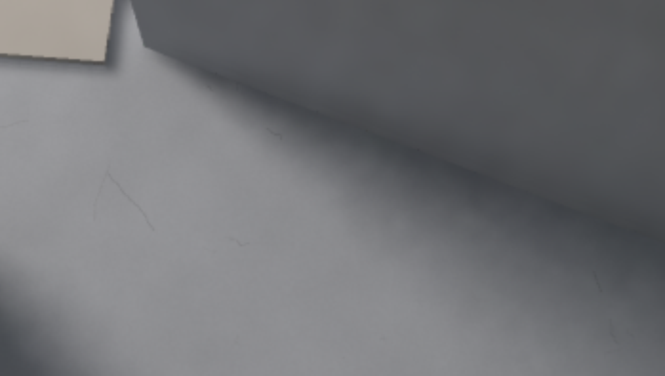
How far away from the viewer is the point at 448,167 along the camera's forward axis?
1.535 feet

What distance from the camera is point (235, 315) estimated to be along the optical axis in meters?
0.458

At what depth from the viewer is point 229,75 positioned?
47.4cm

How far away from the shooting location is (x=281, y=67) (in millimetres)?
455

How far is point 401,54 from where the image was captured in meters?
0.419

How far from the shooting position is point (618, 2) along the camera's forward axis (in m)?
0.354
